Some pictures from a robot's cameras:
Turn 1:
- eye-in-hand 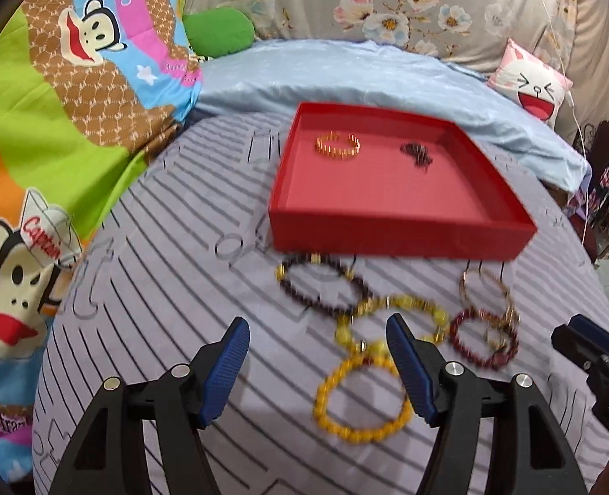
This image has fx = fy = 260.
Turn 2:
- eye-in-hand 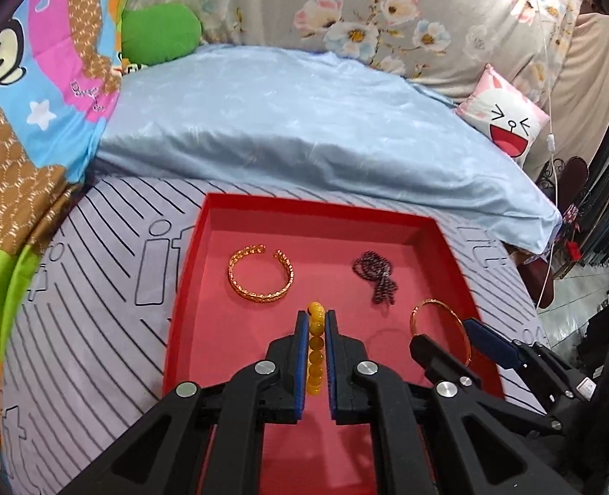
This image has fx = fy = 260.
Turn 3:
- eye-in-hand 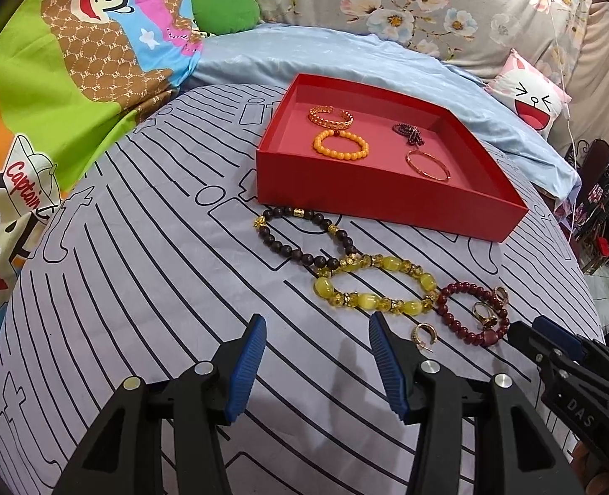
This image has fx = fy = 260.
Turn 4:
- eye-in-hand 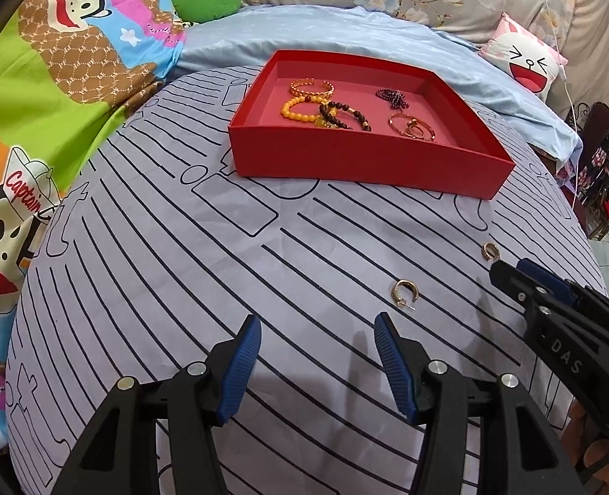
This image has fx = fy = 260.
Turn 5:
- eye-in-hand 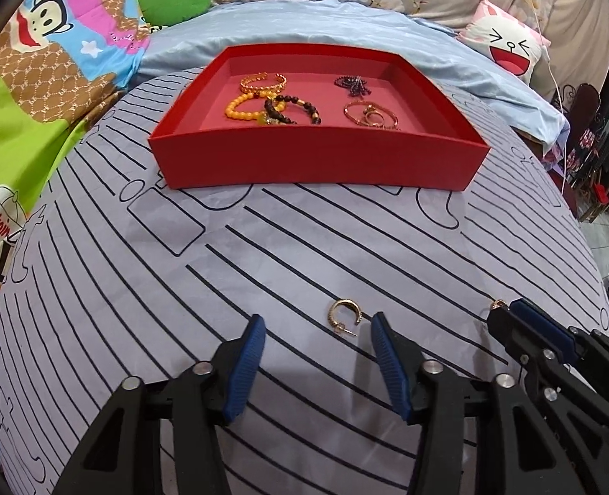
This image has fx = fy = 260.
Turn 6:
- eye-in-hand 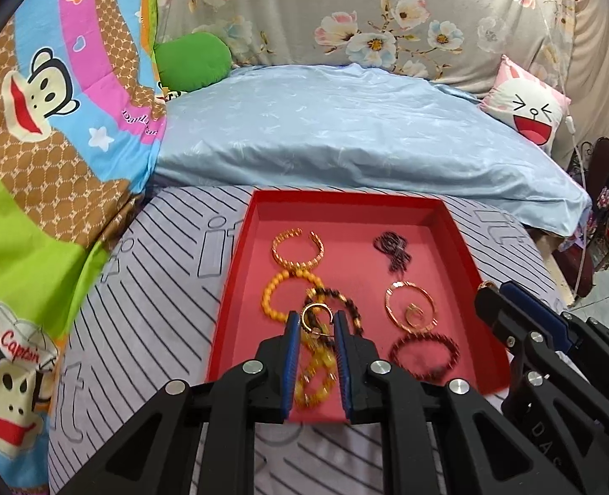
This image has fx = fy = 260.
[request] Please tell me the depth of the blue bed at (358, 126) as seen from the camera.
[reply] ~48.9 cm
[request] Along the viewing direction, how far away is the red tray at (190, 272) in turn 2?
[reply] ~18.1 cm
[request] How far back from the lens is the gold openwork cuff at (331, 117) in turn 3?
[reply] ~32.0 cm
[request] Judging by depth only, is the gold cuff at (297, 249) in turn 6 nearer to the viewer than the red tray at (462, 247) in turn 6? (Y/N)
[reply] N
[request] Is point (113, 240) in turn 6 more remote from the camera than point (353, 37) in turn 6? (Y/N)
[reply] N
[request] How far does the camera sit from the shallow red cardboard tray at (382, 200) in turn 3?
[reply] ~18.5 cm
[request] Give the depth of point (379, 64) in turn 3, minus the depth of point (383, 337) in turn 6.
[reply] 31.0 cm
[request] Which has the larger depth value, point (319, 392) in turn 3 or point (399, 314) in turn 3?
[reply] Point (399, 314) in turn 3
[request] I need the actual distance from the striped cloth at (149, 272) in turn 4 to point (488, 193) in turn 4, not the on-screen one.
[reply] ~29.5 cm
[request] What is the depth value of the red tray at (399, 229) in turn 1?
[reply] ~18.1 cm
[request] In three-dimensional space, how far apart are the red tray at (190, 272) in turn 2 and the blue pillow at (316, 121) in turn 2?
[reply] ~34.0 cm
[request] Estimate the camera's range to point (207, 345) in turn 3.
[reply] ~13.2 cm
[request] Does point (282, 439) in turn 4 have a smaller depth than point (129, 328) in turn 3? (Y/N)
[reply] Y
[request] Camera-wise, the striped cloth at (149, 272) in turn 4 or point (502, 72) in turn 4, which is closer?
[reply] The striped cloth at (149, 272) in turn 4
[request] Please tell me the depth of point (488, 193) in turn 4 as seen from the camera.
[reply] ~19.6 cm
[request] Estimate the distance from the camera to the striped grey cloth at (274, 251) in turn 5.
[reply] ~15.4 cm
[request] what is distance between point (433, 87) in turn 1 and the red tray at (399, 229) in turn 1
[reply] ~61.4 cm
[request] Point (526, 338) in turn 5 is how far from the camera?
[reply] ~8.7 cm
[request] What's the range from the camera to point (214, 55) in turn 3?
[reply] ~42.8 cm
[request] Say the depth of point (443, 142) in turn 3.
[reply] ~33.0 cm
